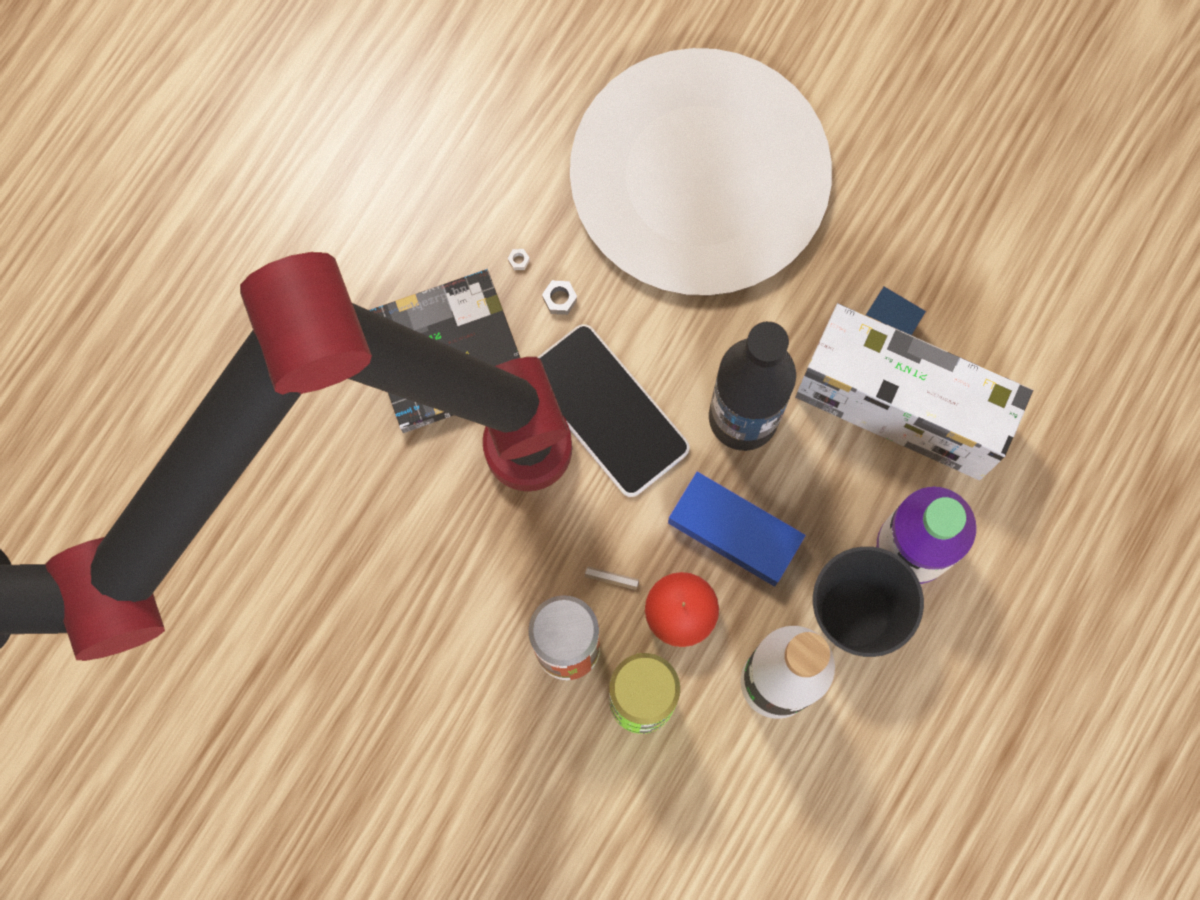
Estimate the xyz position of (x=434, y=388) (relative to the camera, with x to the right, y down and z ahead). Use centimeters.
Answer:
(-10.6, -3.9, 111.2)

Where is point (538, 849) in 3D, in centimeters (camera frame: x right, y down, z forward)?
(-4.9, 32.1, 139.7)

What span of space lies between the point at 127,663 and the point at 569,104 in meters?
0.611

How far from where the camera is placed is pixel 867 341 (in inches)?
54.51

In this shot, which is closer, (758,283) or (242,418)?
(242,418)

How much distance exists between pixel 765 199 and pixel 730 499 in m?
0.273

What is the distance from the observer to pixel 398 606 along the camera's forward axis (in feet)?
4.723

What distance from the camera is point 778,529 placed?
1.423 metres

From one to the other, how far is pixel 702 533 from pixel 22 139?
27.24 inches

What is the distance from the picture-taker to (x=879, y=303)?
145.0 cm

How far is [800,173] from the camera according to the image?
1.507 metres

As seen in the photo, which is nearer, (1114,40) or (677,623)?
(677,623)

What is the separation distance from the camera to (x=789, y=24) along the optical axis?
1549 millimetres

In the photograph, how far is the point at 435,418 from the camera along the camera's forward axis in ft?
4.795

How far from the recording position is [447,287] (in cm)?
147.3

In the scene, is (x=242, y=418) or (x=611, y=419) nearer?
(x=242, y=418)

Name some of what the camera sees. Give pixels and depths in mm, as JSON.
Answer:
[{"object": "phone", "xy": [611, 412], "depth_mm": 1465}, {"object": "cup", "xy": [868, 601], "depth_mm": 1434}]

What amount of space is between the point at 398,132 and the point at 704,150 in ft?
0.884
